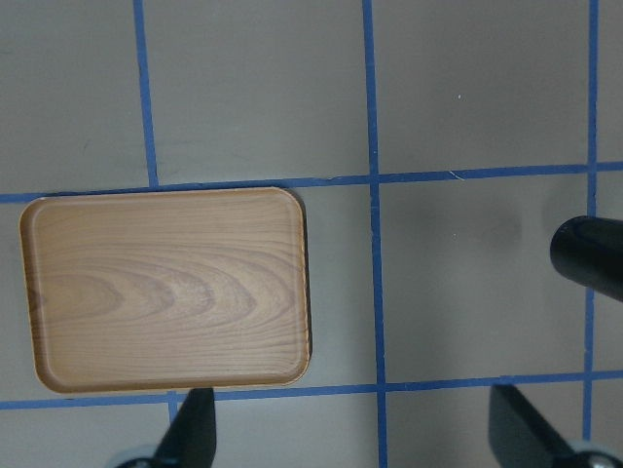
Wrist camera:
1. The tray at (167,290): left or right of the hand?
Left.
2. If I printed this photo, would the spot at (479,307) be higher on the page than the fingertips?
Yes.
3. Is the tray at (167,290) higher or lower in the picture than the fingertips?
Higher.
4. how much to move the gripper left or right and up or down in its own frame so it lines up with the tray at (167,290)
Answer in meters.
0.180 m to the left / 0.043 m down.
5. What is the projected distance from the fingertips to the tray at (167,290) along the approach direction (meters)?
Approx. 0.346 m.
